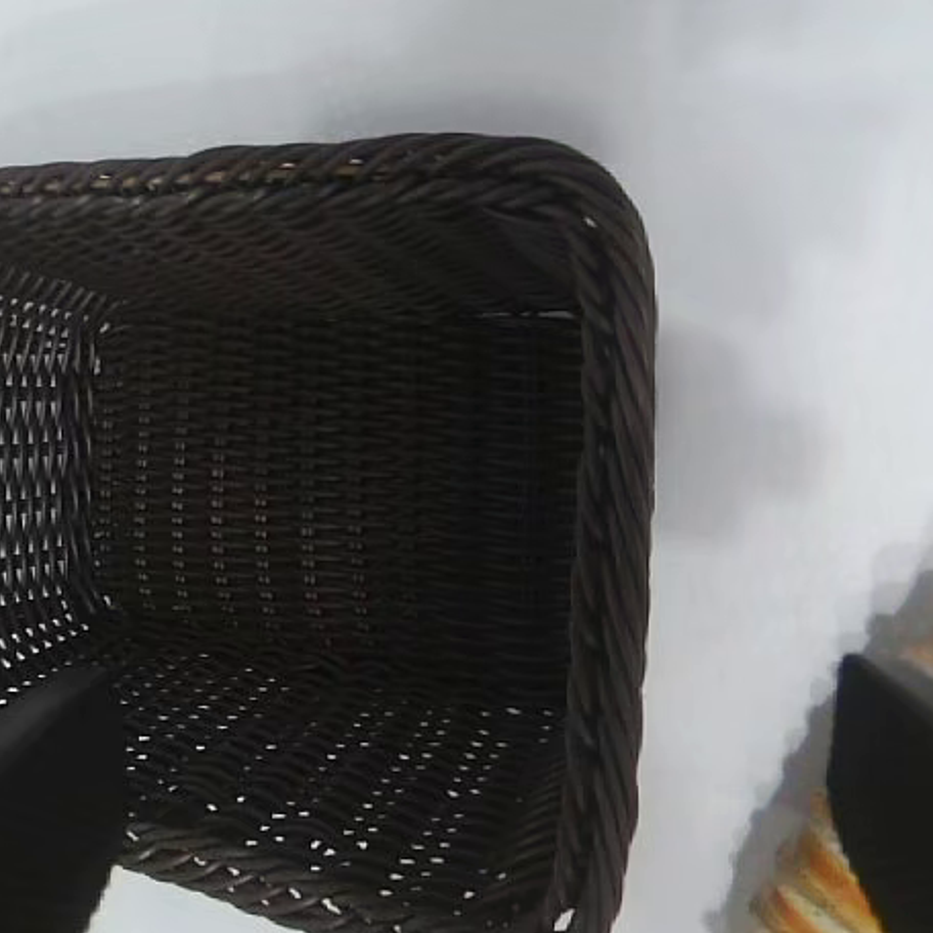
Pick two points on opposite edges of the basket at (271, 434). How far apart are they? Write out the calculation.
Physical size ≈ 20.0 cm
Edge pixels: (228, 900), (237, 147)
Apparent size = √((237 − 228)² + (900 − 147)²) = 753 px
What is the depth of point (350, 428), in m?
0.387
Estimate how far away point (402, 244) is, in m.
0.296
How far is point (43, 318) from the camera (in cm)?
40.5
